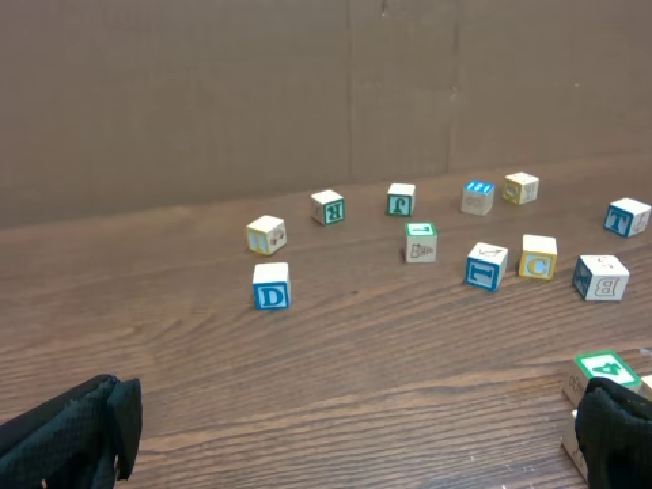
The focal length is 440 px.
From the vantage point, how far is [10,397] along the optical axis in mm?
326

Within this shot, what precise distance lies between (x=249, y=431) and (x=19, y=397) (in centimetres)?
17.7

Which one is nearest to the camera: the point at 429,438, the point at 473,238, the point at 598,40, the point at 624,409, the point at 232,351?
the point at 624,409

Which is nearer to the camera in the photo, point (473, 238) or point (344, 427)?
point (344, 427)

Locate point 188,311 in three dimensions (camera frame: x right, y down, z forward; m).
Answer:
(-0.124, 0.061, 0.402)

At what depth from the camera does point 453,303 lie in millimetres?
387

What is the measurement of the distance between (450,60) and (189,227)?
406mm

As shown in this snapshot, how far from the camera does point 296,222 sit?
1.797 feet

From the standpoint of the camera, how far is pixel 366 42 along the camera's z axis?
559 mm

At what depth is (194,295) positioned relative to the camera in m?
0.423

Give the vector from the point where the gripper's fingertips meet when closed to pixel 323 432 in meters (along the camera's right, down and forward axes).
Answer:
(-0.004, 0.086, 0.187)

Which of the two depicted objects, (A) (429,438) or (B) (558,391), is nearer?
(A) (429,438)

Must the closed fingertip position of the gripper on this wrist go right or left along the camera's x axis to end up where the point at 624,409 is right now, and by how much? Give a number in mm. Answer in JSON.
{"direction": "right", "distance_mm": 51}

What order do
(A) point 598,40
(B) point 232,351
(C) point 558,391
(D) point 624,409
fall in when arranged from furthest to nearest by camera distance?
(A) point 598,40 > (B) point 232,351 > (C) point 558,391 > (D) point 624,409

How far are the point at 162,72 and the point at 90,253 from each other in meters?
0.232

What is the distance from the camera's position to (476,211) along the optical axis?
0.532 meters

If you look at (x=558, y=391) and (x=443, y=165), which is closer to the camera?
(x=558, y=391)

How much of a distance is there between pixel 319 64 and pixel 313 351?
0.380 m

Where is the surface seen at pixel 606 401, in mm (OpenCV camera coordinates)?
(54, 30, 81)

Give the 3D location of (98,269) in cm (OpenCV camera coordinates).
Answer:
(-24.1, 2.7, 47.6)

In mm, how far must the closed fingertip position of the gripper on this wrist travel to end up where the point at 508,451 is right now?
217

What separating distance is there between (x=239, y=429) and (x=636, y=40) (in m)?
0.728

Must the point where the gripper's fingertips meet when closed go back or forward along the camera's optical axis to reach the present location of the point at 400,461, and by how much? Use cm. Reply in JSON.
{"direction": "forward", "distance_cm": 16.5}

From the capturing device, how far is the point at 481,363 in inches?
12.73

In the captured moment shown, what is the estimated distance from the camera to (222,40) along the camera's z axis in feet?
1.752

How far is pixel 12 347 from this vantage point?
0.376 m

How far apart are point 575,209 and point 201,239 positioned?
451mm
